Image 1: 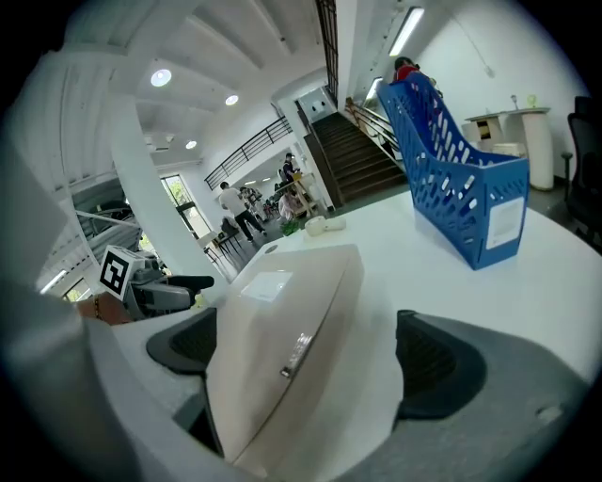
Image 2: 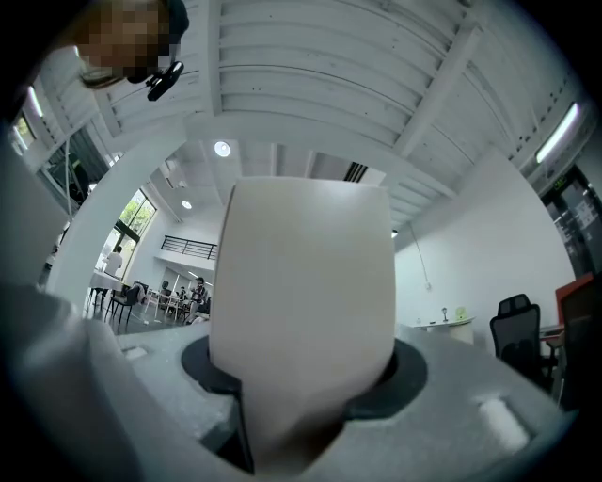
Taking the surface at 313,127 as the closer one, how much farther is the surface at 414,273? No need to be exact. That's about 1.0 metres.
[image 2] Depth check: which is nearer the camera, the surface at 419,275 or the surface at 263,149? Closer: the surface at 419,275
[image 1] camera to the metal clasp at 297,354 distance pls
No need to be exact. I'd say 0.1 metres.
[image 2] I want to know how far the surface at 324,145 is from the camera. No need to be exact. That's 1.2 metres.
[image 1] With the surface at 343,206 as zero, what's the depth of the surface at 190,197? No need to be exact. 4.0 metres.
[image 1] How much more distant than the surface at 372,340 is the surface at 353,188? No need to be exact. I'd say 2.4 metres.
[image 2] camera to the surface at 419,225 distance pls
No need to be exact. The surface at 419,225 sits about 2.2 metres away.
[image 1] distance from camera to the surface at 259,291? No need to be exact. The depth is 0.2 metres.
